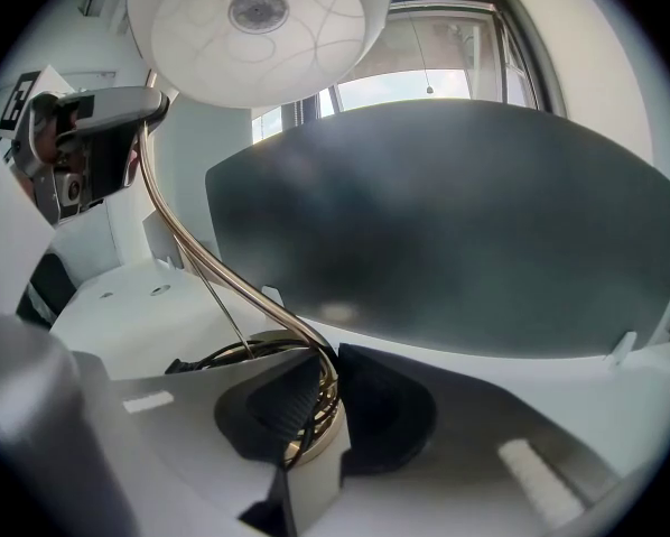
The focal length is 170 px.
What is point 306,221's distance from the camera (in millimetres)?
169

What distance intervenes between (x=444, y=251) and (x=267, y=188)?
0.190m

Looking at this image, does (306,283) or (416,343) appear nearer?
(416,343)

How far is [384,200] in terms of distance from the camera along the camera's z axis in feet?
0.416

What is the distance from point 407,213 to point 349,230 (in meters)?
0.053

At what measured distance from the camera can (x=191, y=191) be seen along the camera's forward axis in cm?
58.4

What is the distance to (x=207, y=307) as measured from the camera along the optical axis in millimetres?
299

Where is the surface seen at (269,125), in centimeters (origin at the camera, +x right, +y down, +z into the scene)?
(-20.5, -44.6, 41.1)

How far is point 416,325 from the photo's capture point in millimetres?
158

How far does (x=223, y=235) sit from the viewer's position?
25.6 cm

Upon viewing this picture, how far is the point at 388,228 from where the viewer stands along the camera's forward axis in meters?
0.135

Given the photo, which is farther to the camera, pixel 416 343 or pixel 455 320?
pixel 416 343

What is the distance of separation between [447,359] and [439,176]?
0.607 feet

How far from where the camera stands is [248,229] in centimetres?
21.7

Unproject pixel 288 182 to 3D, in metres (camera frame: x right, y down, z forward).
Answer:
(-0.048, -0.089, 0.160)

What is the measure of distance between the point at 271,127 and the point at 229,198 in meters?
0.399

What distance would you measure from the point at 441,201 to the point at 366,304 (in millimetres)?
120

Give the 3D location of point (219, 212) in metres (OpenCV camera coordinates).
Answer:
(-0.190, -0.091, 0.238)

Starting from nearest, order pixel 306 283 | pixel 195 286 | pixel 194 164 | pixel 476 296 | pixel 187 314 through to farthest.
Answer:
pixel 476 296 → pixel 306 283 → pixel 187 314 → pixel 195 286 → pixel 194 164

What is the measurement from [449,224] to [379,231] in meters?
0.057

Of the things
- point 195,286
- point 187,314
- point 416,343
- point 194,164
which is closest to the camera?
point 416,343

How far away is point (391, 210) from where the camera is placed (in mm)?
128

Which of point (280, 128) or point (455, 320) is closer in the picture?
point (455, 320)
